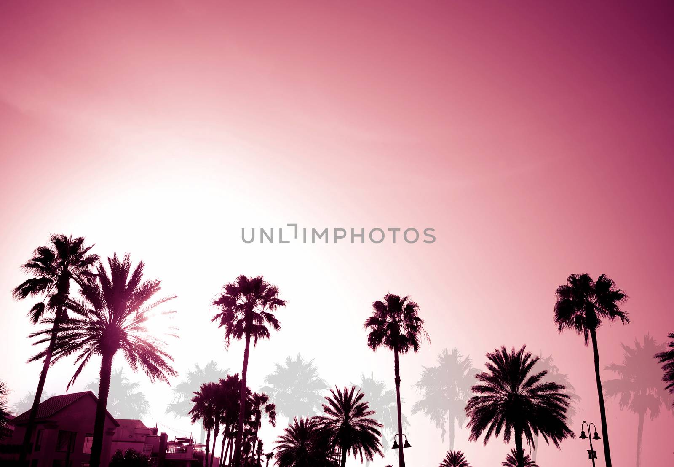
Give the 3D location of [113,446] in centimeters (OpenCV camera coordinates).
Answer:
(-2322, 2217, 4844)

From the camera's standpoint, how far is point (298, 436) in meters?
48.0

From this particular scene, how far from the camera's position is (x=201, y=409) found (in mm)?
50469

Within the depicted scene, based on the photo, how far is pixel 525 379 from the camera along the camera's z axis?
46.9 m

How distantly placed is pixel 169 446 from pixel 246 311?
69.3 feet

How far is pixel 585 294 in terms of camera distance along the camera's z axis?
41.8 m

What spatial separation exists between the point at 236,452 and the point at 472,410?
21.0 meters

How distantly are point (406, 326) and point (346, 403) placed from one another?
9482 millimetres

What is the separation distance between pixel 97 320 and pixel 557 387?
3598 cm

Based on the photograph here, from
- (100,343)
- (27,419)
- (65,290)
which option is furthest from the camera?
(27,419)

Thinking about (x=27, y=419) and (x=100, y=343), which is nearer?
(x=100, y=343)

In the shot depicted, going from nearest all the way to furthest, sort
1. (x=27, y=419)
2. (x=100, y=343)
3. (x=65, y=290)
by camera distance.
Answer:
(x=100, y=343) → (x=65, y=290) → (x=27, y=419)

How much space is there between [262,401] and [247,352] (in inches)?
733

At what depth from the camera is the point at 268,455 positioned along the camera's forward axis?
55.1m

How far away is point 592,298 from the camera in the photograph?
137 ft

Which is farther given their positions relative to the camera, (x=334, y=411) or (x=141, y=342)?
(x=334, y=411)

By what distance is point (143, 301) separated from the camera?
93.0ft

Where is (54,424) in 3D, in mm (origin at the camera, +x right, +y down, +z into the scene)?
(-24915, 16789, 41062)

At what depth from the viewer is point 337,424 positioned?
43531 millimetres

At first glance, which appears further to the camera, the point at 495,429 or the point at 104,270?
the point at 495,429

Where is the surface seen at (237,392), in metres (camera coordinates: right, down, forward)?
(-10.79, 17.24, 50.69)

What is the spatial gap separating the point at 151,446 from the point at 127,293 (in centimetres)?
3005

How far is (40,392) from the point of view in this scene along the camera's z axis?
3597 centimetres
